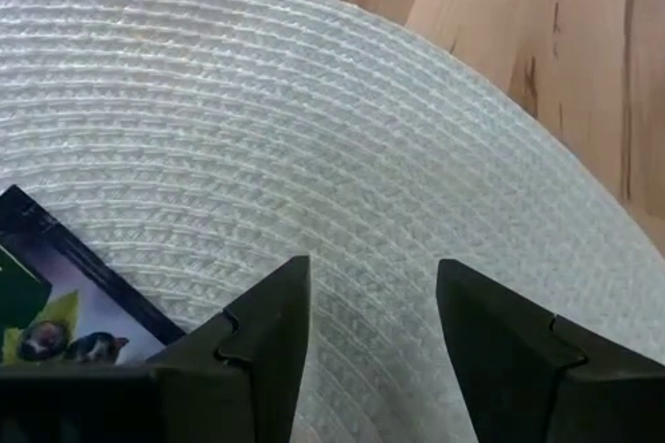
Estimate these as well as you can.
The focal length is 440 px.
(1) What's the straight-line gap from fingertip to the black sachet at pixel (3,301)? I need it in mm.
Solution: 88
